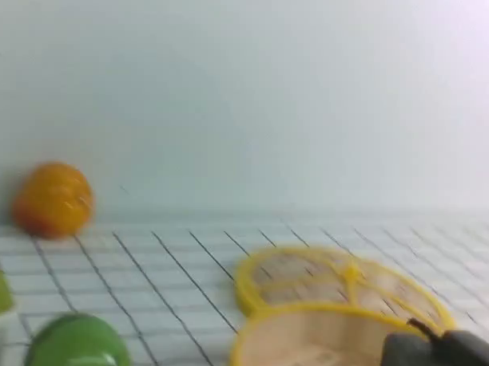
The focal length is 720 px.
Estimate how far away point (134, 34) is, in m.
0.73
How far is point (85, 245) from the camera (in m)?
0.75
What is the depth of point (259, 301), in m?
0.67
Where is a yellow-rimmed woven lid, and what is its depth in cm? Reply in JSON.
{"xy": [288, 274], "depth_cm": 71.8}
